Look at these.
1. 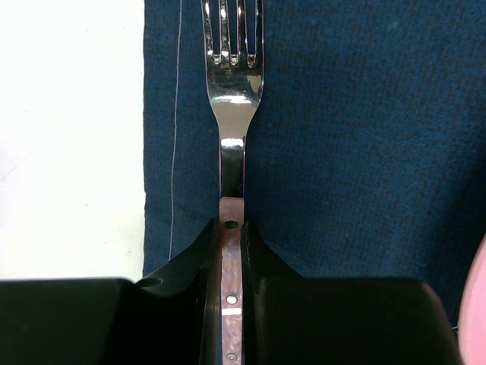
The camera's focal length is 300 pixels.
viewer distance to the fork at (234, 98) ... 12.4 cm.
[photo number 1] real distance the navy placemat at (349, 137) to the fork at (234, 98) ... 5.0 cm.
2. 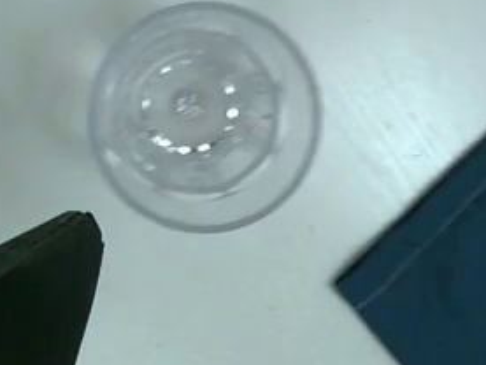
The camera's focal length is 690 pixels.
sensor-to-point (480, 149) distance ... 36.0 cm.
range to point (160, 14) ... 32.4 cm.
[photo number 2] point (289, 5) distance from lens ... 33.3 cm.
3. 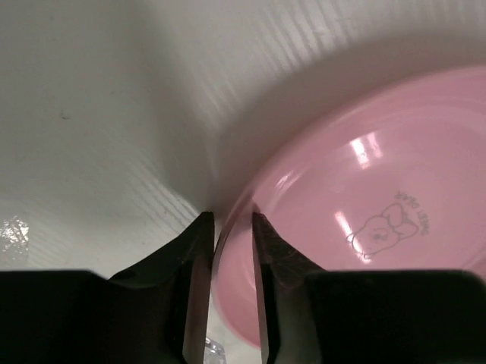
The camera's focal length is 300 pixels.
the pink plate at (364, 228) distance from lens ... 16.1 cm.
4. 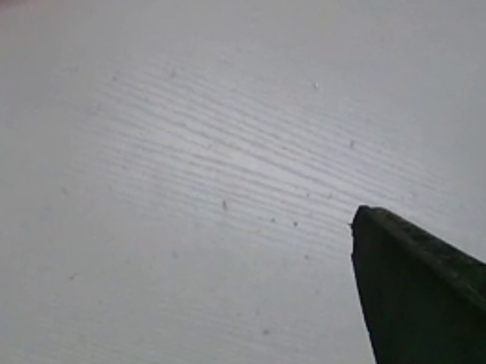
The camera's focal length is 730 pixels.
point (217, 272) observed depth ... 40.0 cm.
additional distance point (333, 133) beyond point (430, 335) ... 32.2 cm.
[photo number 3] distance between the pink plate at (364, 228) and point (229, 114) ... 9.6 cm.
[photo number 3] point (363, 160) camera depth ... 13.3 cm.
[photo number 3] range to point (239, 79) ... 11.5 cm.
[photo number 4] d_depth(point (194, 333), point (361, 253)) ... 23.9 cm.
